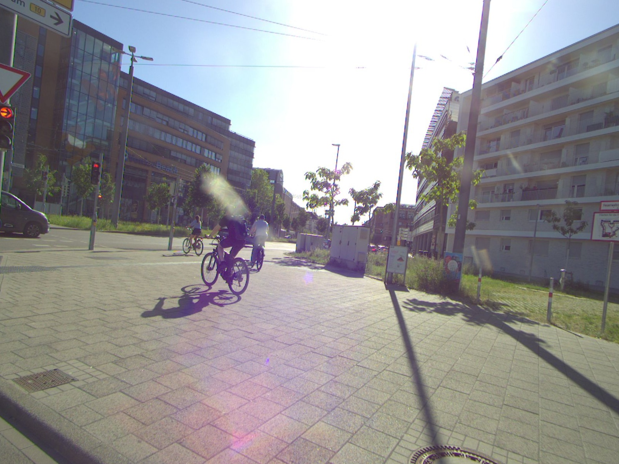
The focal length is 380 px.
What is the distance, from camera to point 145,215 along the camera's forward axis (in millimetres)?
76736

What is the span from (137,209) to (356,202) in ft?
189

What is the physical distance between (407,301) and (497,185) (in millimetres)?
39154

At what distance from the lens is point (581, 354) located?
5809 millimetres

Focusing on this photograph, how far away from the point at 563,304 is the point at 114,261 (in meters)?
14.5

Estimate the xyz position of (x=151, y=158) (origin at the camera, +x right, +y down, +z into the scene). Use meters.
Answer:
(-31.60, -14.25, 77.10)

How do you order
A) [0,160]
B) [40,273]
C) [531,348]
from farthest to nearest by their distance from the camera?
[0,160], [40,273], [531,348]

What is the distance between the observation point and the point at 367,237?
16.5 m

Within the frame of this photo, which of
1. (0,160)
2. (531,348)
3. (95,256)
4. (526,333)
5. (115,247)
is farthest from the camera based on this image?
(0,160)

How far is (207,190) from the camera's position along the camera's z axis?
35.5m

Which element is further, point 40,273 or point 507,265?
point 507,265

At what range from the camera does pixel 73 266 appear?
9.39 meters

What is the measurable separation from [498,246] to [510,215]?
358 cm

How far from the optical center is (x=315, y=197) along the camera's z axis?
24.7m

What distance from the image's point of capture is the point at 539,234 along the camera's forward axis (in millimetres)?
36930

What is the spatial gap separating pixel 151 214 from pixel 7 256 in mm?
72533

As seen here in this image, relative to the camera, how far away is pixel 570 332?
7407 mm

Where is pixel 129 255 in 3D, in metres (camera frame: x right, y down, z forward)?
(-6.47, 0.82, 13.72)

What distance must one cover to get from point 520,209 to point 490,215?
386 centimetres

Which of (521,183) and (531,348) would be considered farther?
(521,183)

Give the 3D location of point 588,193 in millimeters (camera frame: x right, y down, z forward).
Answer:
(24091, -3232, 33009)

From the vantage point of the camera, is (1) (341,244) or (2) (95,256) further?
(1) (341,244)

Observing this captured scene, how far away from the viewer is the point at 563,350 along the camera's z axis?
5.87 m
